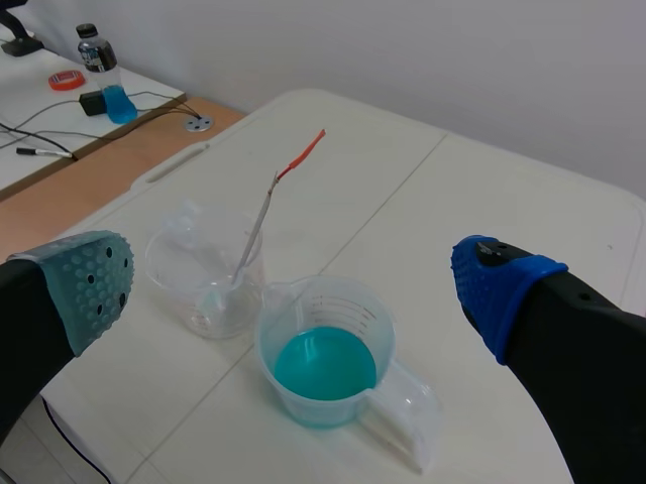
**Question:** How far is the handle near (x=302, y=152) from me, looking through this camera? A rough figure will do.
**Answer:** The handle near (x=302, y=152) sits about 54 cm away.

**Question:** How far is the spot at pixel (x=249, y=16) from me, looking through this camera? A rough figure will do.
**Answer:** The spot at pixel (x=249, y=16) sits about 81 cm away.

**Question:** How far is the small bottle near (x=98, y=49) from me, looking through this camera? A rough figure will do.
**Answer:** The small bottle near (x=98, y=49) sits about 85 cm away.

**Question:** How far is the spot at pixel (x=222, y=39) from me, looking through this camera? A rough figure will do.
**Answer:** The spot at pixel (x=222, y=39) sits about 89 cm away.

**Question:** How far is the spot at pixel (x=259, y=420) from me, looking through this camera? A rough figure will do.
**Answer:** The spot at pixel (x=259, y=420) sits about 31 cm away.

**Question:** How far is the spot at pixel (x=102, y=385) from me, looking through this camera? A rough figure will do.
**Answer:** The spot at pixel (x=102, y=385) sits about 33 cm away.

